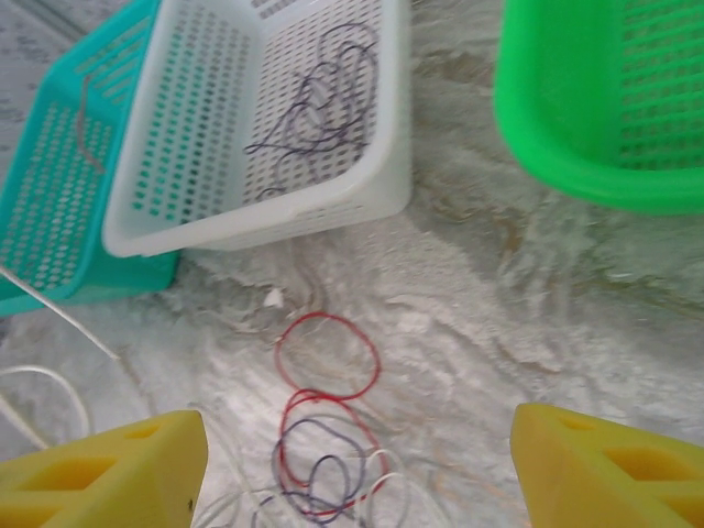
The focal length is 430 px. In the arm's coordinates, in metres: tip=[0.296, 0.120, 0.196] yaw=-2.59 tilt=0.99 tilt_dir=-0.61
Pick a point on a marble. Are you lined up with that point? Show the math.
Marble: pixel (507, 292)
Spot straight below the gripper: (531, 443)
Offset right in the image ≈ 0.002 m
Offset up in the image ≈ 0.087 m
Image right, in the arm's axes = (cos(yaw), sin(yaw)) = (cos(-2.59), sin(-2.59)) = (-0.852, -0.524)
Image up, in the arm's axes = (-sin(yaw), cos(yaw)) = (0.524, -0.852)
Move = offset right · image right + offset up · image up = 0.002 · (-0.852, -0.524) + 0.087 · (0.524, -0.852) = (0.044, -0.075) m
New position = tip + move = (0.296, 0.120) + (0.044, -0.075) = (0.340, 0.045) m
Distance to move = √(0.044² + (-0.075)²) = 0.087 m
Lined up (within 0.02 m)? 0.087 ≥ 0.02, so no
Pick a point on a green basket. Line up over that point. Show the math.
Green basket: pixel (600, 77)
Spot straight below the gripper: (531, 443)
Offset right in the image ≈ 0.082 m
Offset up in the image ≈ 0.204 m
Image right, in the arm's axes = (cos(yaw), sin(yaw)) = (cos(-2.59), sin(-2.59)) = (-0.852, -0.524)
Image up, in the arm's axes = (-sin(yaw), cos(yaw)) = (0.524, -0.852)
Move = offset right · image right + offset up · image up = 0.082 · (-0.852, -0.524) + 0.204 · (0.524, -0.852) = (0.037, -0.217) m
New position = tip + move = (0.296, 0.120) + (0.037, -0.217) = (0.333, -0.097) m
Distance to move = √(0.037² + (-0.217)²) = 0.220 m
Lined up before the move (within 0.02 m)? 0.220 ≥ 0.02, so no
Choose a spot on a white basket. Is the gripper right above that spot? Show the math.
White basket: pixel (218, 83)
Spot straight below the gripper: (531, 443)
Offset right in the image ≈ -0.235 m
Offset up in the image ≈ 0.354 m
Image right, in the arm's axes = (cos(yaw), sin(yaw)) = (cos(-2.59), sin(-2.59)) = (-0.852, -0.524)
Image up, in the arm's axes = (-sin(yaw), cos(yaw)) = (0.524, -0.852)
Move = offset right · image right + offset up · image up = -0.235 · (-0.852, -0.524) + 0.354 · (0.524, -0.852) = (0.386, -0.178) m
New position = tip + move = (0.296, 0.120) + (0.386, -0.178) = (0.682, -0.058) m
Distance to move = √(0.386² + (-0.178)²) = 0.425 m
Lined up (within 0.02 m)? 0.425 ≥ 0.02, so no
